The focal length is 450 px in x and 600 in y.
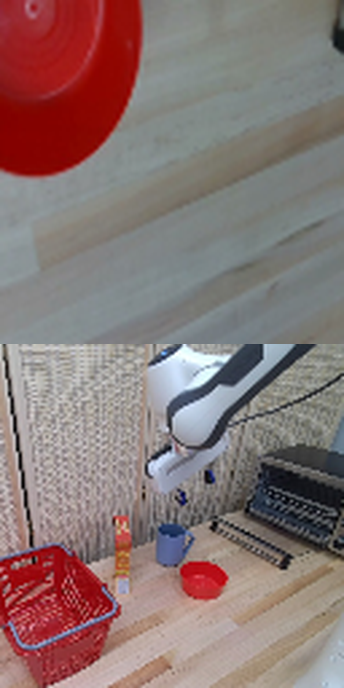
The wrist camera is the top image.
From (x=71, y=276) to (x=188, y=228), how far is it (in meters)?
0.107

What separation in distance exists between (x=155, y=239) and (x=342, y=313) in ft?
1.005

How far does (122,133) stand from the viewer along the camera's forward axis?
355 mm

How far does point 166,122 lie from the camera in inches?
14.38

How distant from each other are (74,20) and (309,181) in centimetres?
26.6

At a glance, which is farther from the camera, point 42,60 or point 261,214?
point 261,214

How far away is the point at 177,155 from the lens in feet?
1.252

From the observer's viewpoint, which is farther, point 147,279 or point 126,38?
point 147,279

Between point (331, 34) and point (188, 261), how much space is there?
20.2 centimetres

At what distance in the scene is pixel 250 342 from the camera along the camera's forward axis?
1.713 ft

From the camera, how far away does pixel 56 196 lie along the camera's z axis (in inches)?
13.84

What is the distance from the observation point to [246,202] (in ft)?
1.423

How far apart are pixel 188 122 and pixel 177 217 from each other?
0.071 meters

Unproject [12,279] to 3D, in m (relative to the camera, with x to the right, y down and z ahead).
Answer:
(-0.124, 0.063, 0.363)

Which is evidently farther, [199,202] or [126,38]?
[199,202]

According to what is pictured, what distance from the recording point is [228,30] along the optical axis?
356mm

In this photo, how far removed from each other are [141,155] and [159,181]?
27mm

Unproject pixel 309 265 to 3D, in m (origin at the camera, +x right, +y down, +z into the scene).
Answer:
(0.157, 0.080, 0.511)

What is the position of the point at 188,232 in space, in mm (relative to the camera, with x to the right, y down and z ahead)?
(15, 42, 419)

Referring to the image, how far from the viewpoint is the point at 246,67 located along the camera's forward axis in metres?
0.375

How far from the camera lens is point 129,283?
1.355 feet
